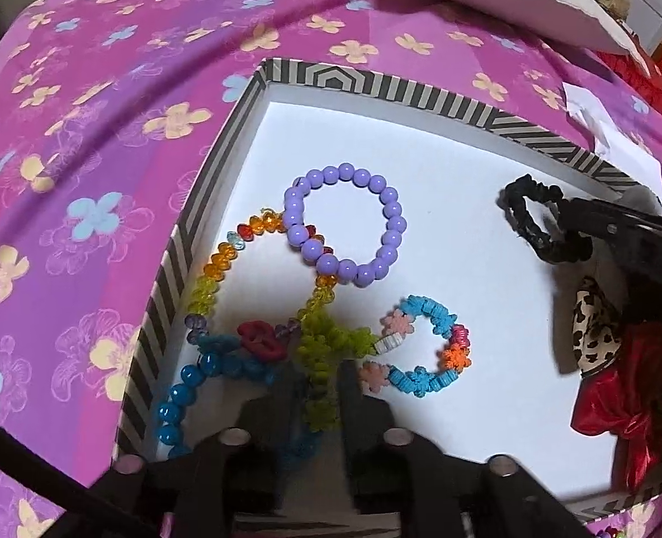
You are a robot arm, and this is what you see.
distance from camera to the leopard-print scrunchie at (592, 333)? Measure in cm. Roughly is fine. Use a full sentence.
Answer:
The leopard-print scrunchie at (592, 333) lies at roughly 15 centimetres from the camera.
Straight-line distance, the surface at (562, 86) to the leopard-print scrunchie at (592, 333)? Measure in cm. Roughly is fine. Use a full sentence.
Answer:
As the crow flies, the surface at (562, 86) to the leopard-print scrunchie at (592, 333) is 33 centimetres.
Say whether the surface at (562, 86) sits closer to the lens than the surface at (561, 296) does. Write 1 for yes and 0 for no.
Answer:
0
